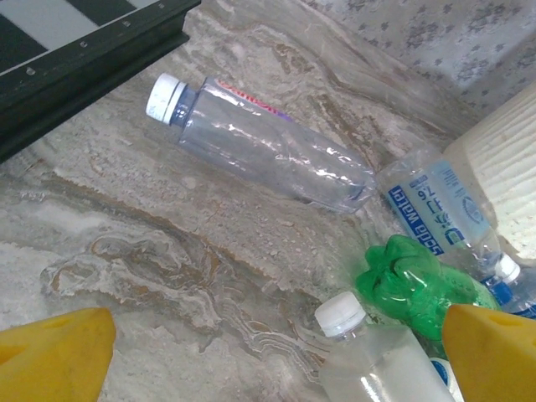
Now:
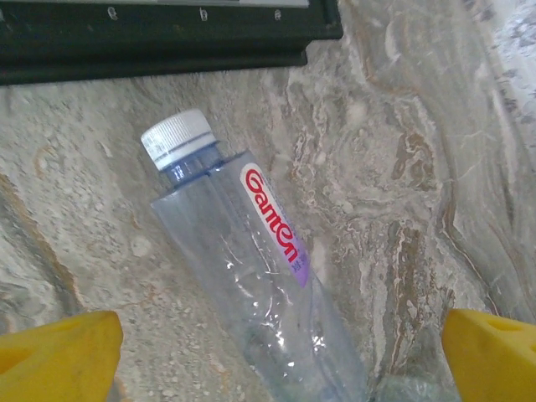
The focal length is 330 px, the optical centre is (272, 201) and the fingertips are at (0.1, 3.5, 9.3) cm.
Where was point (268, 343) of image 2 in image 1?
[306, 174]
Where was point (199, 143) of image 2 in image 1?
[181, 87]
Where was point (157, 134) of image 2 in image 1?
[157, 95]
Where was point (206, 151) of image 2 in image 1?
[187, 89]
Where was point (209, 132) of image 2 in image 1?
[179, 82]
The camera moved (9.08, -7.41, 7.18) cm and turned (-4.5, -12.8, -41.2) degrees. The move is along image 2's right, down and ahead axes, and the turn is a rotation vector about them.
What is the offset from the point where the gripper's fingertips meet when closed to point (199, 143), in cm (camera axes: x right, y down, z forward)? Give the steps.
Match in image 1: (181, 87)
Lens distortion: small
Corrected for the turn = (181, 87) rotated by (4.5, 12.8, 41.2) degrees = (357, 53)
Parallax in x = 357 - 199 = 158 px
Pixels from centre = 357 - 272 = 85 px
Depth = (focal length * move right - pixels from centre * move ahead) / parallax = (330 * 9.08 - 85 * 7.18) / 158 = (2996.4 - 610.3) / 158 = 2386.1 / 158 = 15.1 cm
Right of the camera = (x - centre x) * depth / focal length = (199 - 272) * 15.1 / 330 = -3.3 cm
Down from the camera = (y - centre y) * depth / focal length = (143 - 201) * 15.1 / 330 = -2.7 cm
From the fingertips = (right, down, depth) - fingertips = (-3.3, -2.7, 15.1) - (0.1, 3.5, 9.3) = (-3.4, -6.2, 5.8) cm
If I closed now, would that point be between the fingertips? no
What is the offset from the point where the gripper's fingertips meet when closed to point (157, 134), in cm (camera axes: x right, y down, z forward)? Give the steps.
Match in image 1: (157, 95)
Lens distortion: small
Corrected for the turn = (157, 95) rotated by (4.5, 12.8, 41.2) degrees = (333, 45)
Parallax in x = 333 - 157 = 176 px
Pixels from centre = 333 - 272 = 61 px
Depth = (focal length * move right - pixels from centre * move ahead) / parallax = (330 * 9.08 - 61 * 7.18) / 176 = (2996.4 - 437.98) / 176 = 2558.42 / 176 = 14.5 cm
Right of the camera = (x - centre x) * depth / focal length = (157 - 272) * 14.5 / 330 = -5.1 cm
Down from the camera = (y - centre y) * depth / focal length = (134 - 201) * 14.5 / 330 = -2.9 cm
From the fingertips = (right, down, depth) - fingertips = (-5.1, -2.9, 14.5) - (0.1, 3.5, 9.3) = (-5.2, -6.4, 5.2) cm
If I closed now, would that point be between the fingertips? no
